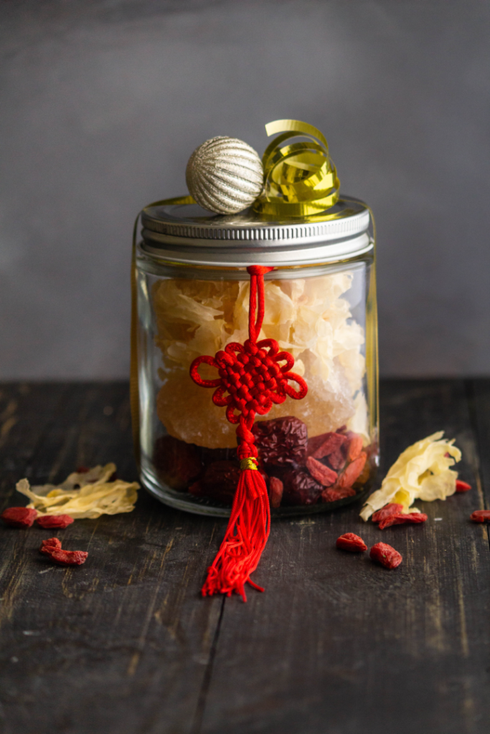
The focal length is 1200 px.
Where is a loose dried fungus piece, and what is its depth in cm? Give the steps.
Location: (82, 494)
Edge pixels: (18, 490), (136, 492)
Apparent size = √((136 - 18)² + (492 - 490)²) = 118 px
Physical size ≈ 4.9 cm
Distance = focal length · physical size / apparent size = 1200 · 4.9 / 118 = 49.8 cm
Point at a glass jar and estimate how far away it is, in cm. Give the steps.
Location: (301, 327)
Edge pixels: (248, 210), (272, 514)
Apparent size = √((272 - 248)² + (514 - 210)²) = 305 px
Physical size ≈ 11.6 cm
Distance = focal length · physical size / apparent size = 1200 · 11.6 / 305 = 45.6 cm
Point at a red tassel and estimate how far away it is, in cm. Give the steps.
Location: (249, 400)
Edge pixels: (243, 600), (257, 265)
Apparent size = √((257 - 243)² + (600 - 265)²) = 335 px
Physical size ≈ 12.4 cm
Distance = focal length · physical size / apparent size = 1200 · 12.4 / 335 = 44.4 cm
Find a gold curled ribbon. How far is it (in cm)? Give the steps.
Location: (297, 173)
Edge pixels: (296, 120), (297, 216)
Apparent size = √((297 - 296)² + (216 - 120)²) = 96 px
Physical size ≈ 3.8 cm
Distance = focal length · physical size / apparent size = 1200 · 3.8 / 96 = 47.5 cm
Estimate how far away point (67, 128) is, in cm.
65.4
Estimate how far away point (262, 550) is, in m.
0.446
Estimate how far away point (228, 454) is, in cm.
45.9
